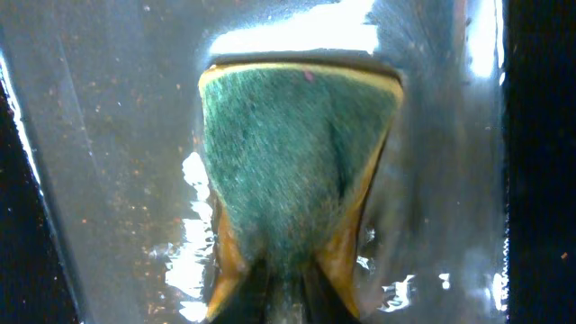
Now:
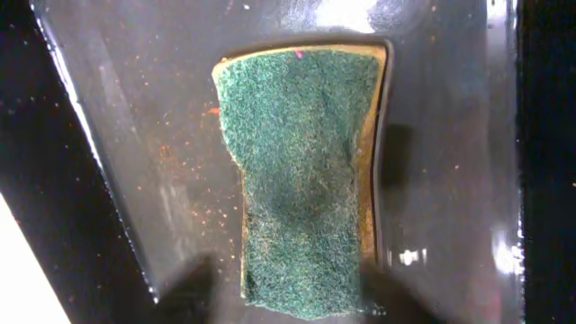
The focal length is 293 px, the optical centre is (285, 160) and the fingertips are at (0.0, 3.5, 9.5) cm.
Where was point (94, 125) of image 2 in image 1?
[40, 148]
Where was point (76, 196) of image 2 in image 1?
[12, 227]
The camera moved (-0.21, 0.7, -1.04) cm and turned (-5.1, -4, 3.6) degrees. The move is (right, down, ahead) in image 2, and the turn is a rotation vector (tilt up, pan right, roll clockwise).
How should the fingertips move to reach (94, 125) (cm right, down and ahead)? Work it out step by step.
Match in image 1: (40, 148)
Lens distortion: small, but the point shifts too little to triangulate reliably
Depth by eye ≈ 12.9 cm
Right of the camera = (x - centre x) × depth / focal length = (94 - 285) × 12.9 / 293 = -8.4 cm
Down from the camera = (y - centre y) × depth / focal length = (125 - 160) × 12.9 / 293 = -1.5 cm
From the fingertips = (right, down, depth) - fingertips = (-8.4, -1.5, 12.9) - (0.0, 3.5, 9.5) = (-8.4, -5.0, 3.4) cm
Between the fingers? no
